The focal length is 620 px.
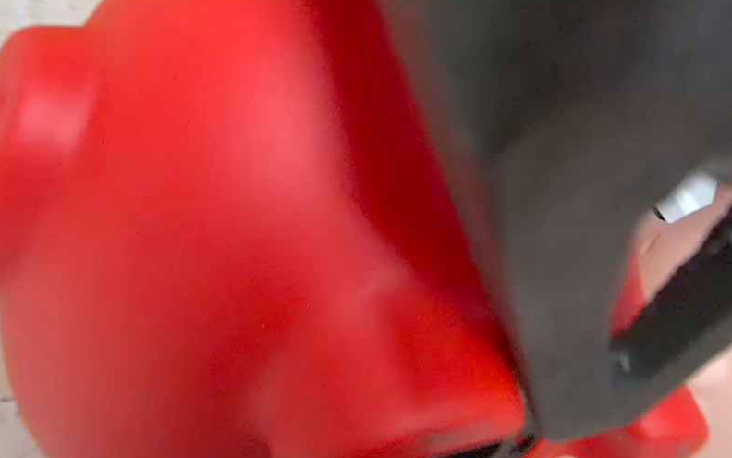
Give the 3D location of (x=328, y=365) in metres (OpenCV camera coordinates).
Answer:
(-0.004, 0.013, 0.071)

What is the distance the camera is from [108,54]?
7.8 cm

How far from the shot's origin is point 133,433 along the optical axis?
8.4 centimetres

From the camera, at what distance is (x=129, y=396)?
8.1 cm

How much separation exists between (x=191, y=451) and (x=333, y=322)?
0.027 m

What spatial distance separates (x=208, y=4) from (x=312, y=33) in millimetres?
14

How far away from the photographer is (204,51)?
73mm

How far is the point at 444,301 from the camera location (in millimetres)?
71

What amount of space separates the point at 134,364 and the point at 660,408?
0.076m

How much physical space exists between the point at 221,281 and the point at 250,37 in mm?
27

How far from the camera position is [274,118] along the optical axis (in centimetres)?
7.1

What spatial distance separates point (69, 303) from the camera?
82 millimetres

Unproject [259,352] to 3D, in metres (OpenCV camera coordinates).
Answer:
(-0.012, 0.013, 0.074)

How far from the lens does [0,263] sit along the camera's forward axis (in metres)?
0.087

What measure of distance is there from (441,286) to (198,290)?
28 millimetres

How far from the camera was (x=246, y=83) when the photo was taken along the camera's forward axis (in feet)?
0.235

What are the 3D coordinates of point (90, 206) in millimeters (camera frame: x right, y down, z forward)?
(-34, -3, 78)

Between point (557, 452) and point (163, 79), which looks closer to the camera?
point (163, 79)

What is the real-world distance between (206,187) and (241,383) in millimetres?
22
